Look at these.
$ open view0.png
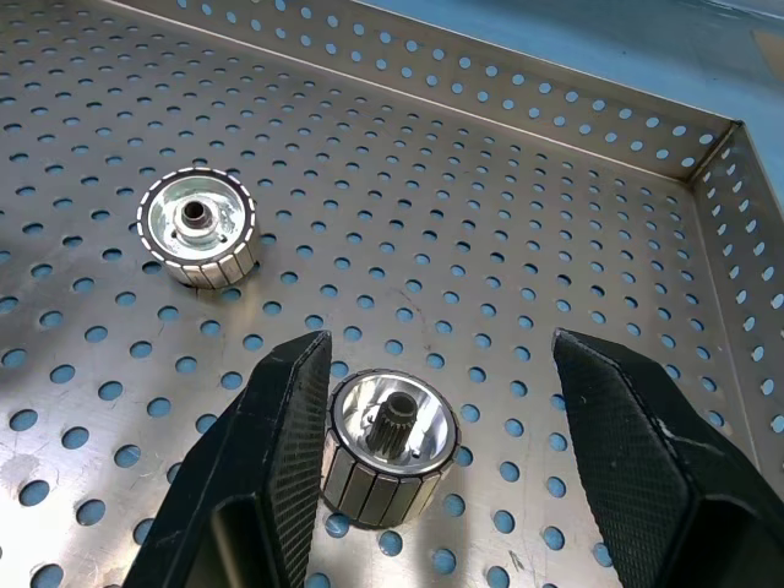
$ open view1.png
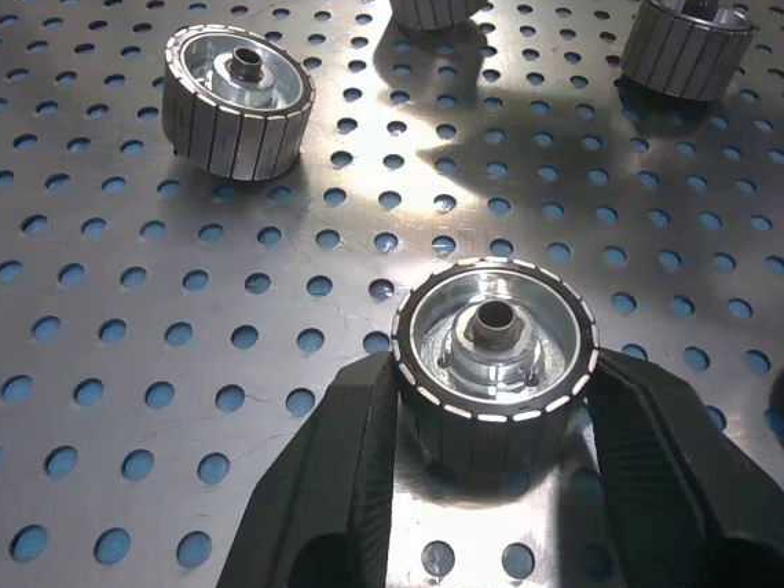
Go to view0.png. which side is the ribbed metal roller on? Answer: Left
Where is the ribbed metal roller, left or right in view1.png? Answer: Left
